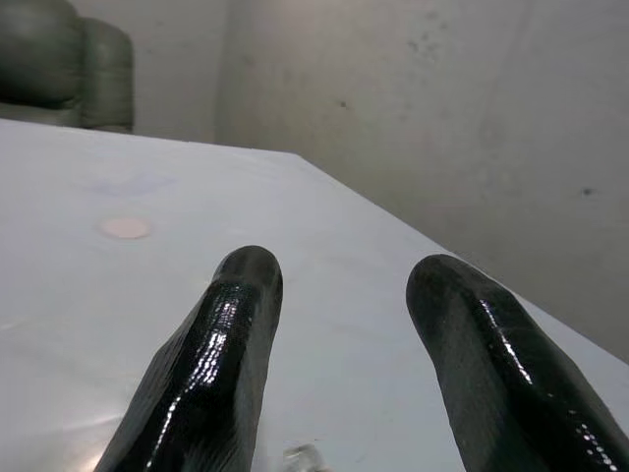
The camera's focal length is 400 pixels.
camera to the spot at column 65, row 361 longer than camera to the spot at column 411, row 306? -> yep
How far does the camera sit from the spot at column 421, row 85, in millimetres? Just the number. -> 818
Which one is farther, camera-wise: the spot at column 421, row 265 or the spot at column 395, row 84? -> spot at column 395, row 84
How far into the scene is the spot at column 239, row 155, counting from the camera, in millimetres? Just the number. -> 796
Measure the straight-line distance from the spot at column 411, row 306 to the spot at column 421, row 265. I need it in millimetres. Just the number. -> 11
